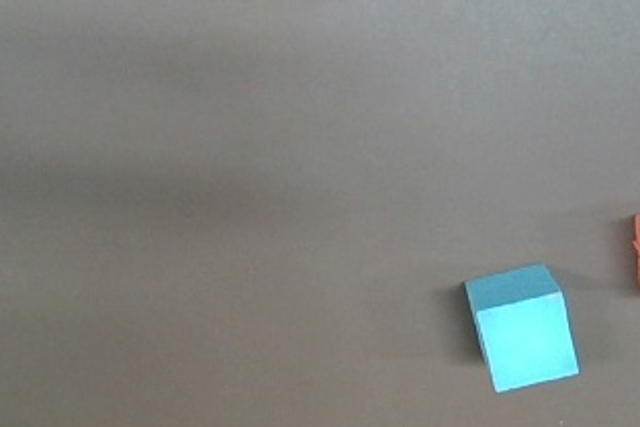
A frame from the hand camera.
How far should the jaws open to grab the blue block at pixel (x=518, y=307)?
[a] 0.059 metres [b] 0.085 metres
a
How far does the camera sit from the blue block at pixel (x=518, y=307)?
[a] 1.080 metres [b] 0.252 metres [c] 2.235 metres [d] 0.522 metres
d
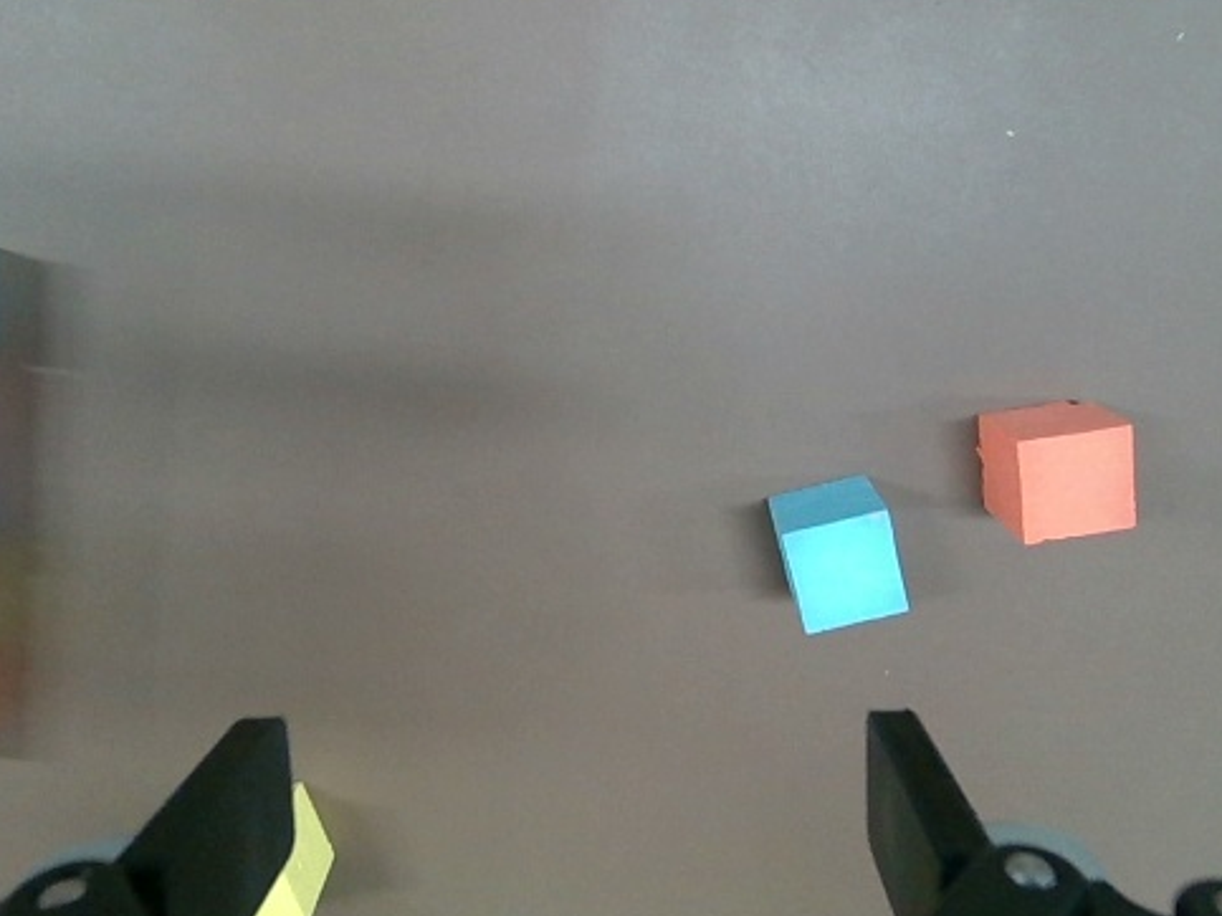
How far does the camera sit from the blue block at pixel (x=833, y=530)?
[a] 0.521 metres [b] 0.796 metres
a
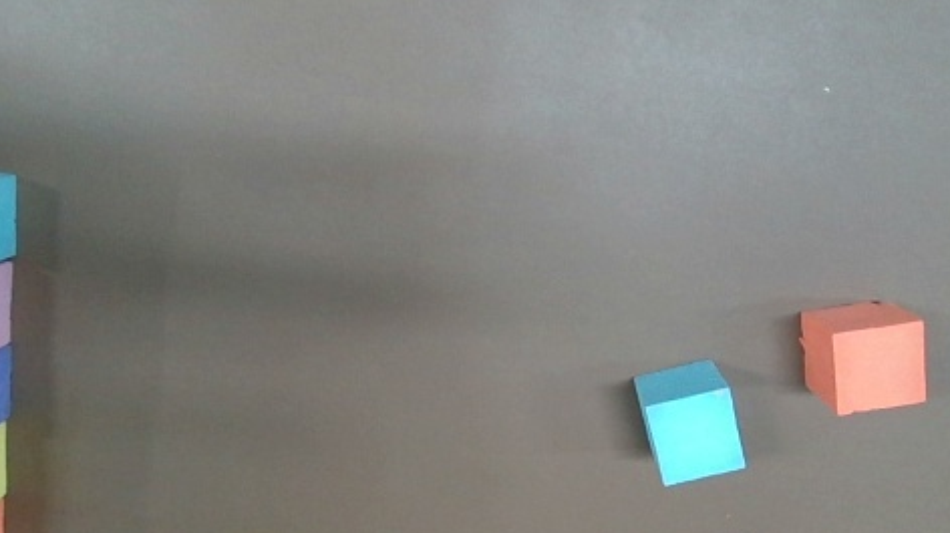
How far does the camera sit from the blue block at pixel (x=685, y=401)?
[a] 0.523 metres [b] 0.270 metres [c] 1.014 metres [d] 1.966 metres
a
